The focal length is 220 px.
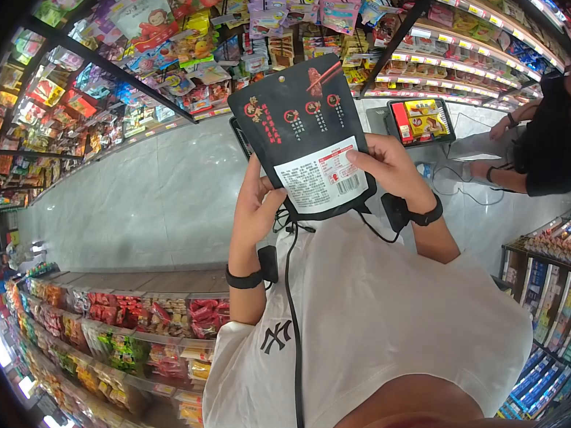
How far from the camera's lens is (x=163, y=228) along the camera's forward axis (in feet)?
4.885

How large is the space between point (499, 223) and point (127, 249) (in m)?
2.998

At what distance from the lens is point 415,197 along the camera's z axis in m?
0.286

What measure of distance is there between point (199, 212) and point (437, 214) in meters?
1.464

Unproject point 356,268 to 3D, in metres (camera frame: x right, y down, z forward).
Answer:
(0.105, 0.082, 0.318)

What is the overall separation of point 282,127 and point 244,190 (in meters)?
0.103

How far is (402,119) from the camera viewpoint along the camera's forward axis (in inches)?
40.55

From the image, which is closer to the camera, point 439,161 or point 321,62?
point 321,62

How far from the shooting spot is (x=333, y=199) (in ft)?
1.033

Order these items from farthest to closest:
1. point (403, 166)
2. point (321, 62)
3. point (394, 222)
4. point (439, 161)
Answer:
point (439, 161) → point (394, 222) → point (403, 166) → point (321, 62)

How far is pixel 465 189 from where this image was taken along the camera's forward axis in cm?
119.5

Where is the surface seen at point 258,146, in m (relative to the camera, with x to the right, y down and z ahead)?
(-0.038, -0.094, 0.301)

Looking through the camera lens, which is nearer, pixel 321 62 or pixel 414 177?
pixel 321 62

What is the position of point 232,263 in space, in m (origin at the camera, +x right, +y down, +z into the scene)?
(-0.084, 0.077, 0.342)

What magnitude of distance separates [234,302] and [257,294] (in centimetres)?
4.3

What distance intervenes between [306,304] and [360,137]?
0.780ft

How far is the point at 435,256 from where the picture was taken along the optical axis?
0.324 meters

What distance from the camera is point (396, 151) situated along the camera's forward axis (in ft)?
0.900

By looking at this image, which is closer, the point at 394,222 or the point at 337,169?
the point at 337,169

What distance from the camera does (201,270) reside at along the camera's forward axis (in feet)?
4.953

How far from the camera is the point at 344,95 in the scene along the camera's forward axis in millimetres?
259

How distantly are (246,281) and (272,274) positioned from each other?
2.25 inches

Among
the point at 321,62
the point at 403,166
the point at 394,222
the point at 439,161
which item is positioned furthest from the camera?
the point at 439,161
